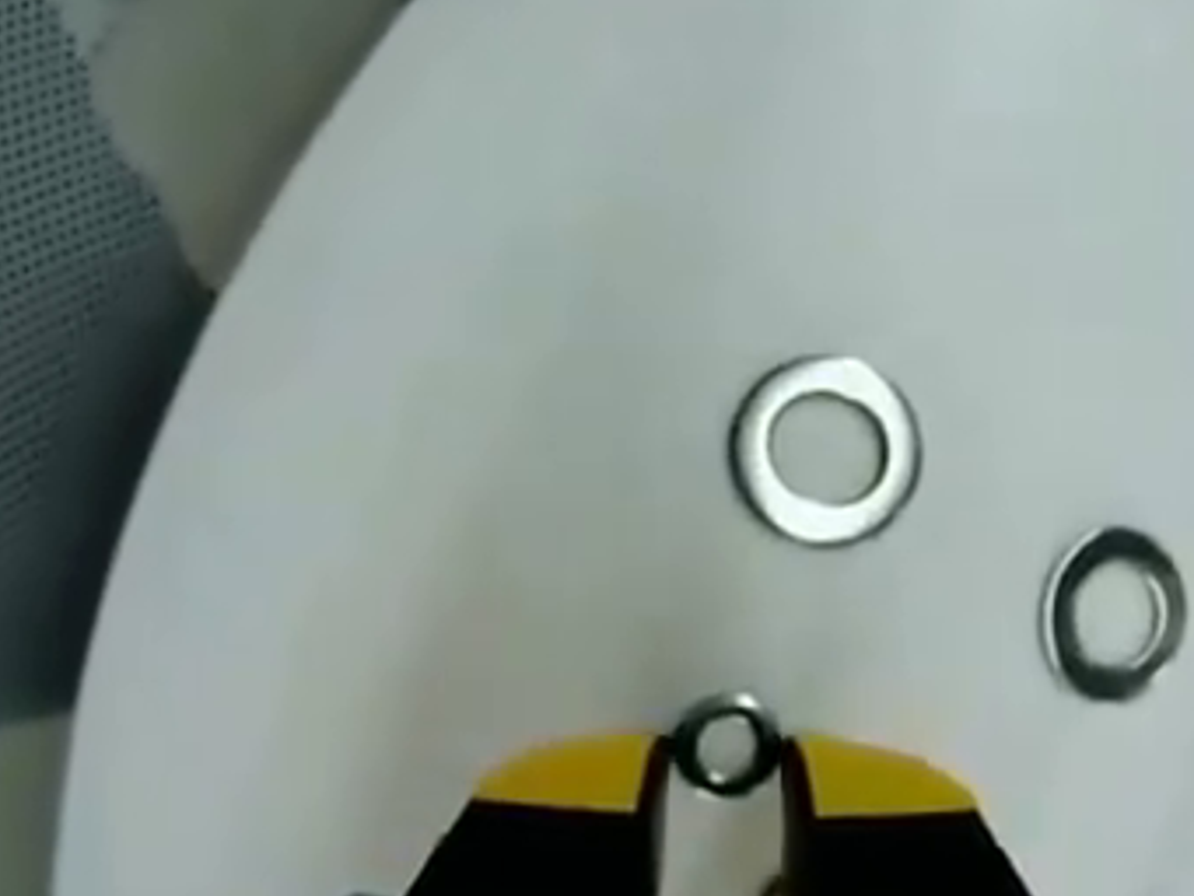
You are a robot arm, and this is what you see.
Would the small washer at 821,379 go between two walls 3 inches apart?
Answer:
Yes
